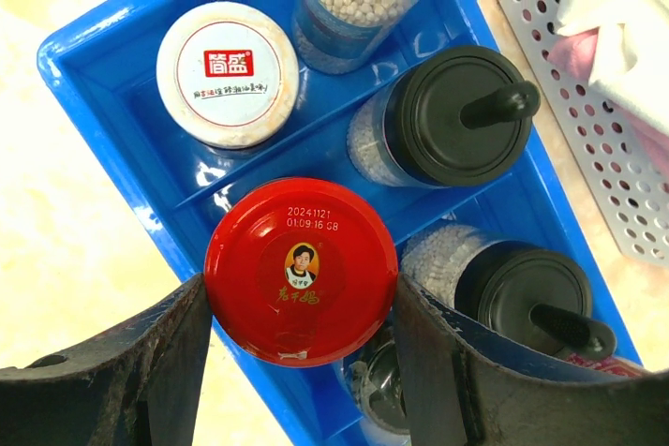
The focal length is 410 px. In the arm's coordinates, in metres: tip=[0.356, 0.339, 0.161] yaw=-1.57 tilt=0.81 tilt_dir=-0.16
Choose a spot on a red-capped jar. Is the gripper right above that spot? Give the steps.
Red-capped jar: at (303, 264)
Spot straight below the gripper: (305, 283)
Offset right in the image ≈ -0.003 m
Offset up in the image ≈ 0.010 m
Image right, in the arm's axes = (cos(yaw), sin(yaw)) = (cos(-1.57), sin(-1.57)) = (0.001, -1.000)
Image up, in the arm's axes = (-sin(yaw), cos(yaw)) = (1.000, 0.001)
Move = offset right · image right + offset up · image up = -0.003 · (0.001, -1.000) + 0.010 · (1.000, 0.001) = (0.010, 0.003) m
Target = tip + move = (0.356, 0.339) + (0.010, 0.003) = (0.366, 0.342) m
Length of the move = √(0.010² + 0.003²) = 0.010 m
Lined up (within 0.02 m)? 0.010 < 0.02, so yes
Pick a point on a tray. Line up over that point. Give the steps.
Tray: at (182, 185)
Spot straight below the gripper: (305, 283)
Offset right in the image ≈ -0.062 m
Offset up in the image ≈ 0.040 m
Image right, in the arm's axes = (cos(yaw), sin(yaw)) = (cos(-1.57), sin(-1.57)) = (0.001, -1.000)
Image up, in the arm's axes = (-sin(yaw), cos(yaw)) = (1.000, 0.001)
Move = offset right · image right + offset up · image up = -0.062 · (0.001, -1.000) + 0.040 · (1.000, 0.001) = (0.040, 0.062) m
Target = tip + move = (0.356, 0.339) + (0.040, 0.062) = (0.396, 0.401) m
Length of the move = √(0.040² + 0.062²) = 0.074 m
Lined up before moving (within 0.02 m)? 0.074 ≥ 0.02, so no
